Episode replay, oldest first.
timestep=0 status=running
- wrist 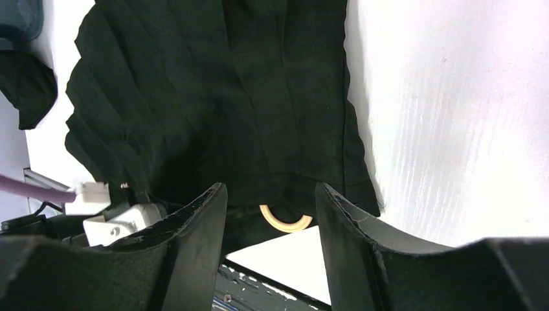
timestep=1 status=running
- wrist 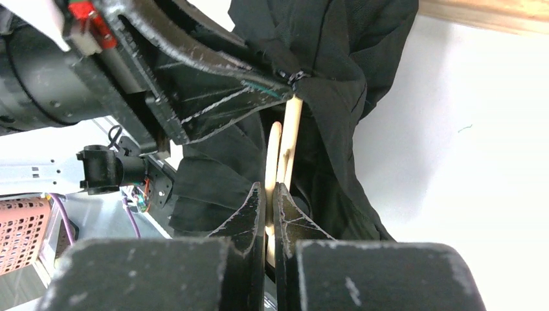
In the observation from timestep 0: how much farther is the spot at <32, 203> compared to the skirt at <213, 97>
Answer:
420 mm
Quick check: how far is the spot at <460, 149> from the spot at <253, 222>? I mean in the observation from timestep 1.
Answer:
340 mm
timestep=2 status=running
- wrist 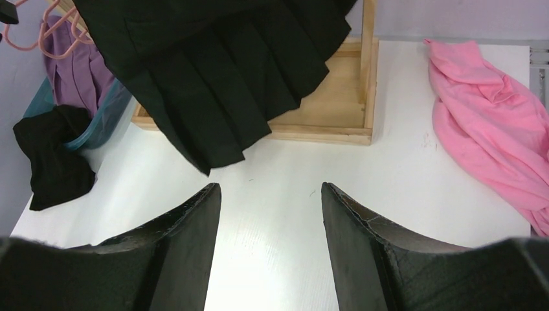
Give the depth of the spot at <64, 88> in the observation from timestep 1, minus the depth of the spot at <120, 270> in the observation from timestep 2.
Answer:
80 mm
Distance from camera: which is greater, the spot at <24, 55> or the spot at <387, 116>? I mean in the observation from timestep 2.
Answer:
the spot at <24, 55>
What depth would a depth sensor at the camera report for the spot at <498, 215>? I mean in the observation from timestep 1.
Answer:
319 mm
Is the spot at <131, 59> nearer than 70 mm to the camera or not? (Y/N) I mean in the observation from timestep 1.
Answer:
N
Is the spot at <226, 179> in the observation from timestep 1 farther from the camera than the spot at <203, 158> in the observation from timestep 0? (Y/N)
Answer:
Y
